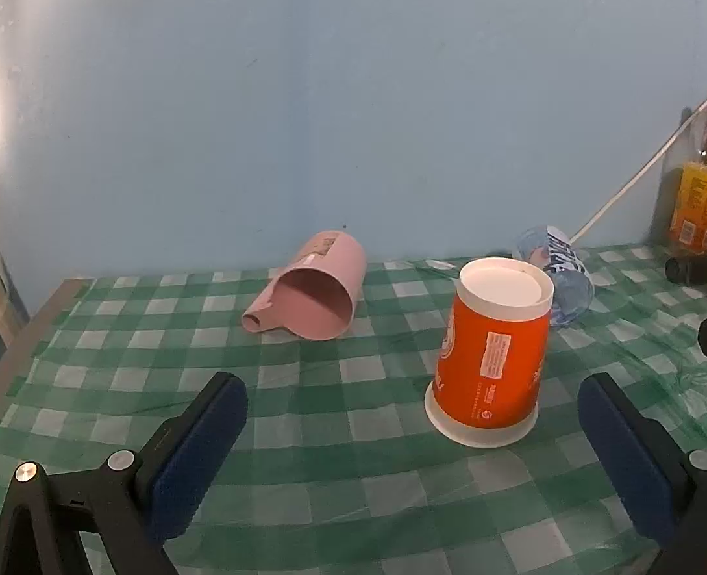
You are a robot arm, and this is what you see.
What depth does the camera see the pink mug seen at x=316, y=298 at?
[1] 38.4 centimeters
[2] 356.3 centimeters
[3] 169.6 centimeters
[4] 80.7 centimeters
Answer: 1
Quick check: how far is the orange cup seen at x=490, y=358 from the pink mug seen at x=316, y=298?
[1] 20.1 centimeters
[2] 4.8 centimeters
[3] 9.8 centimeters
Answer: 1
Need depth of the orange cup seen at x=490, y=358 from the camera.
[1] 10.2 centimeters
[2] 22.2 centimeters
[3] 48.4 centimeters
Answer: 2
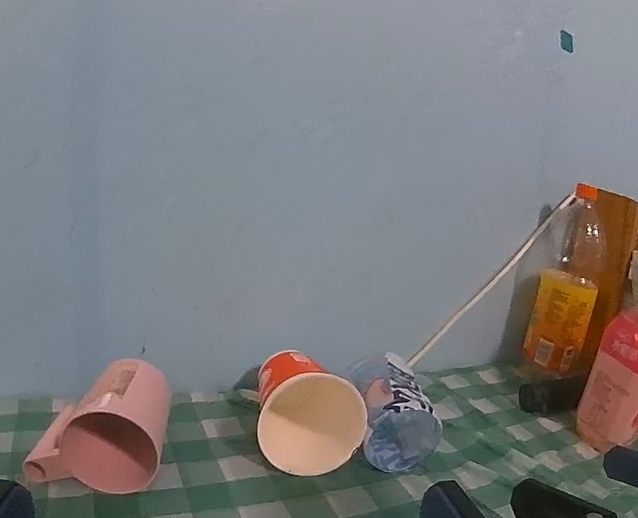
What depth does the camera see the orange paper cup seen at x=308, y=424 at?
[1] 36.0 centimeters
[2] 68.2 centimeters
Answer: 1
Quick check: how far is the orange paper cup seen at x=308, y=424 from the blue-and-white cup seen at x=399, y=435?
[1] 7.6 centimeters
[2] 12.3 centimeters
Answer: 1
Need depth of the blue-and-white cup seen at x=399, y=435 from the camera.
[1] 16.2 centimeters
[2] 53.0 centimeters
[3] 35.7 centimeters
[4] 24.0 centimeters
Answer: 3
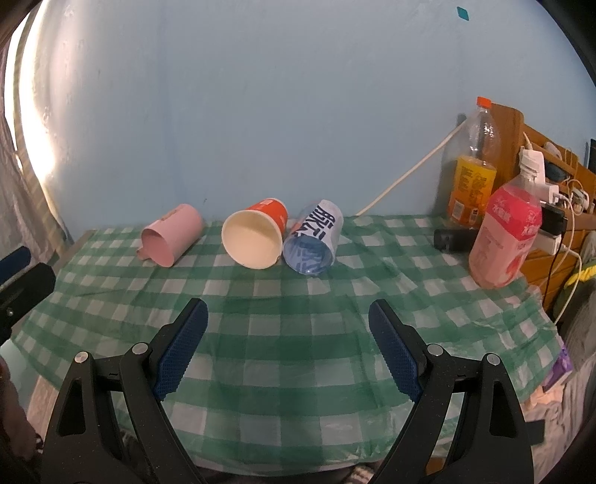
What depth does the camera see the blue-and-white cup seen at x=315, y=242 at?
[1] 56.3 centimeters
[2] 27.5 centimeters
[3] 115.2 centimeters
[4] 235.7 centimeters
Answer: 2
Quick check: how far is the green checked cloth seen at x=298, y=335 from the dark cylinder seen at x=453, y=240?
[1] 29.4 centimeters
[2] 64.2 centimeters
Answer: 1
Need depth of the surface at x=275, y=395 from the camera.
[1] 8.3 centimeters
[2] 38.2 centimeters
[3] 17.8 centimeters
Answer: 3
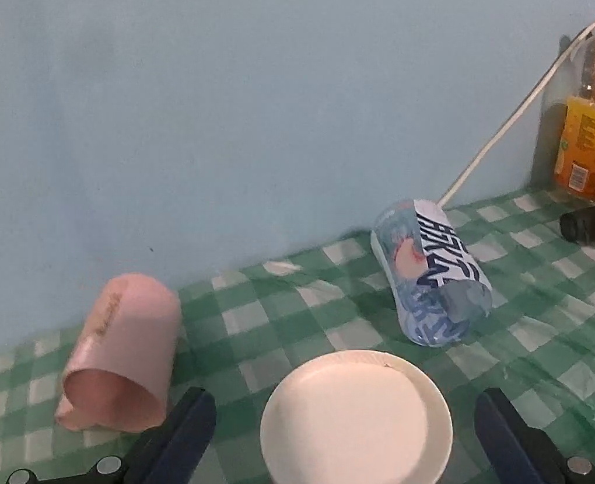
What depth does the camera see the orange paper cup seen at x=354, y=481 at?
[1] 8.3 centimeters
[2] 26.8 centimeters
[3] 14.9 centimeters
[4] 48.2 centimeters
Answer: 1
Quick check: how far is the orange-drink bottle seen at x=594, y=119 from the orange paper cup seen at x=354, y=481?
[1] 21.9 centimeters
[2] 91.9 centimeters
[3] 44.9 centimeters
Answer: 3
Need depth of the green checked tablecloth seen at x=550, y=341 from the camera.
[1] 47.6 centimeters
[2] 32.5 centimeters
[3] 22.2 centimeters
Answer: 3
